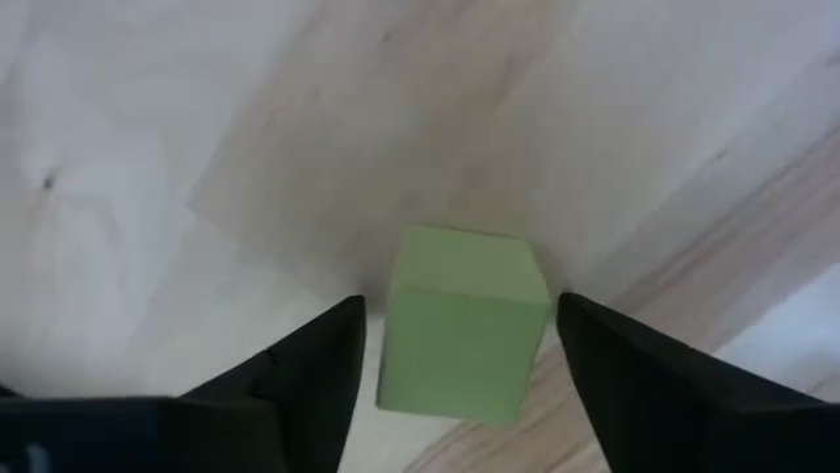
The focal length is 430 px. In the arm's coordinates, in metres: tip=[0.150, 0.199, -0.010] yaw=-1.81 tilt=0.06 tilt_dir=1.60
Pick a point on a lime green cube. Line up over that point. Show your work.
Lime green cube: at (462, 327)
Spot straight below the gripper: (463, 314)
Gap right in the picture ≈ -0.001 m
Gap up in the picture ≈ 0.009 m (as if seen from straight overhead; perspective puts the point's pixel below the landing spot)
Picture right, in the arm's axes = (cos(yaw), sin(yaw)) = (cos(-1.81), sin(-1.81)) = (-0.237, -0.972)
Picture up, in the arm's axes = (-sin(yaw), cos(yaw)) = (0.972, -0.237)
Move = gap right · picture right + gap up · picture up = -0.001 · (-0.237, -0.972) + 0.009 · (0.972, -0.237) = (0.009, -0.001) m
New position = tip + move = (0.150, 0.199) + (0.009, -0.001) = (0.159, 0.198) m
Distance to move = √(0.009² + (-0.001)²) = 0.009 m
Lined up to begin with (within 0.02 m)? 0.009 < 0.02, so yes
